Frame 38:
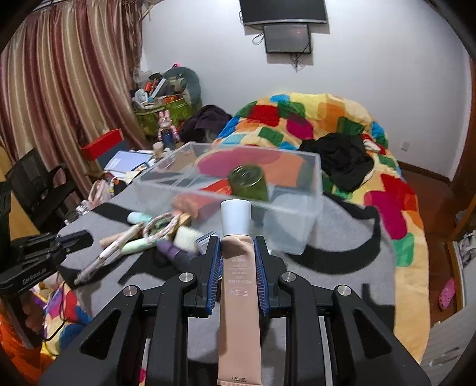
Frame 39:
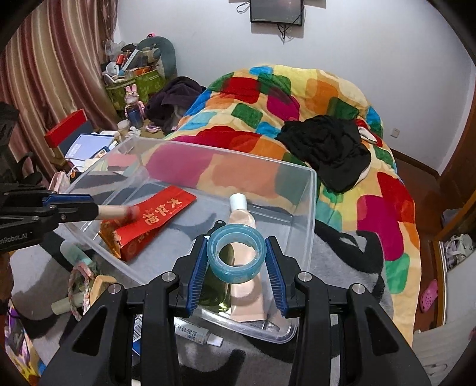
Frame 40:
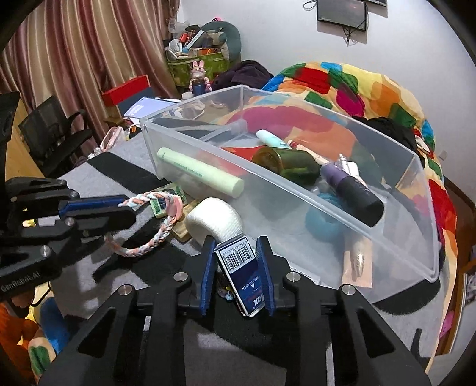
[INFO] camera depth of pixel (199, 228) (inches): 4.8
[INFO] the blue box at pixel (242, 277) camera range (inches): 4.1
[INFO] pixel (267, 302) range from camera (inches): 2.7
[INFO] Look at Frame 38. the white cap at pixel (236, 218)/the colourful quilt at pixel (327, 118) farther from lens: colourful quilt
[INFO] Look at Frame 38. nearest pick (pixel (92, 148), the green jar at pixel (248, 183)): green jar at pixel (248, 183)
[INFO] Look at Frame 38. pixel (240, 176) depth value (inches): 7.8
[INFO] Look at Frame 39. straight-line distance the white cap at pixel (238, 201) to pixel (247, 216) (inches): 1.0
